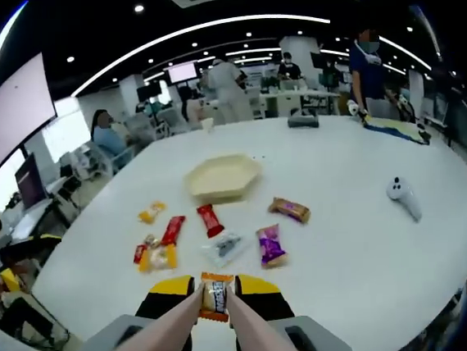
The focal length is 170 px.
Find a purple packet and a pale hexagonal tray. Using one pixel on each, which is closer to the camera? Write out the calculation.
Purple packet: pixel (269, 243), depth: about 26.2 cm
Pale hexagonal tray: pixel (223, 178), depth: about 49.2 cm
Depths: 26.2 < 49.2
Answer: purple packet
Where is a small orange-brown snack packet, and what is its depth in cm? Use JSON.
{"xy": [215, 297], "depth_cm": 8.9}
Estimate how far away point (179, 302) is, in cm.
6.9
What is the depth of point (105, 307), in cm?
22.8
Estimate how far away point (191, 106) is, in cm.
223.5
